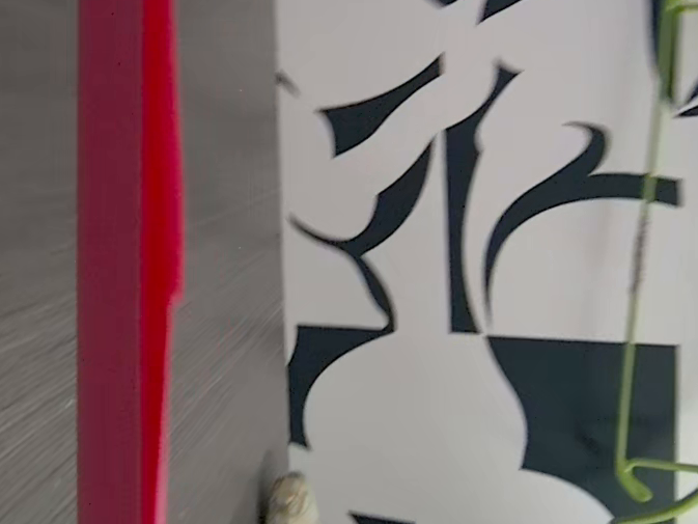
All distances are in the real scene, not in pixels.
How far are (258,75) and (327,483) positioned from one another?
15.41 inches

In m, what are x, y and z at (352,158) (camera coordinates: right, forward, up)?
(-0.002, 0.683, 0.092)

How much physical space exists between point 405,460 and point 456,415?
6.4 centimetres

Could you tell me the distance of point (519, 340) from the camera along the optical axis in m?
0.69

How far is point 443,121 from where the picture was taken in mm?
671

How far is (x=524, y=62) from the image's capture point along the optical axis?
657mm

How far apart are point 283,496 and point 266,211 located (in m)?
0.20

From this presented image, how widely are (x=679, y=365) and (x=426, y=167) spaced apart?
24.6 centimetres

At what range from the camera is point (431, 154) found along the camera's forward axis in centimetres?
67.6

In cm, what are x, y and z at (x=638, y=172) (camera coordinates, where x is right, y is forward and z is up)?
(22.0, 66.1, 7.0)

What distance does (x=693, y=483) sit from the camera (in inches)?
27.20

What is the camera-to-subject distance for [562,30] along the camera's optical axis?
2.133 ft

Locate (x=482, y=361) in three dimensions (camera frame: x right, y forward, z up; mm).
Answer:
(108, 699, -82)

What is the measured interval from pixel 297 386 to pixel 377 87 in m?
0.28

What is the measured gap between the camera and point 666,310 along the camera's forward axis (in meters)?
0.68

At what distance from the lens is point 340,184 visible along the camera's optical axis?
0.69 metres

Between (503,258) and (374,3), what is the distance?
24.2 cm

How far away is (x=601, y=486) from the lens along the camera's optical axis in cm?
70.2
